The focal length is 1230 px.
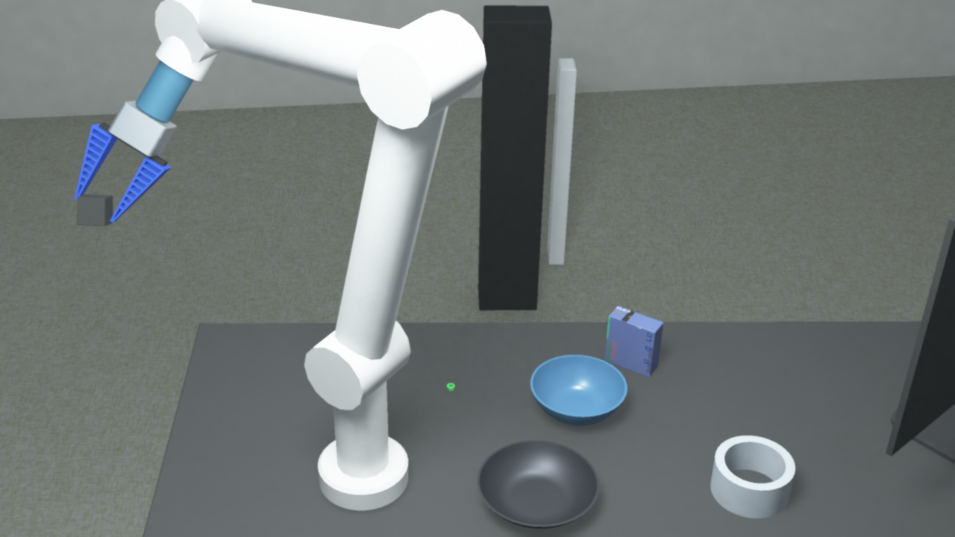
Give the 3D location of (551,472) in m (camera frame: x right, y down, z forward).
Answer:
(0.095, 0.261, 1.578)

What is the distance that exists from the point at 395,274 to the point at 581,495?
407 mm

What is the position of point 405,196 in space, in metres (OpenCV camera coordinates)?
(-0.073, -0.073, 1.256)

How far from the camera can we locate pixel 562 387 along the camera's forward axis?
1.716 metres

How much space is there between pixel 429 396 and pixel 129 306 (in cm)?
169.9

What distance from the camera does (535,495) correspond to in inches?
60.94

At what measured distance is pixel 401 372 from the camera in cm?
175.2

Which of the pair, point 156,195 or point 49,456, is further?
point 156,195

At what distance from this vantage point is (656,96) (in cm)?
424.4

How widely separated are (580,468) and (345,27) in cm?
64.0

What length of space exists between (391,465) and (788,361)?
619 millimetres

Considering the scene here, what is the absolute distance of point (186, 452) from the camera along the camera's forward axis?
160.9cm

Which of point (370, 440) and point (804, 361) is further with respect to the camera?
point (804, 361)

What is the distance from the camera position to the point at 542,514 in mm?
1521

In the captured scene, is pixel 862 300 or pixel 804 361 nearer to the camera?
pixel 804 361

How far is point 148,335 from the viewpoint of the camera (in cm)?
308.6

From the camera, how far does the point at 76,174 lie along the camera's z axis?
374.0 cm
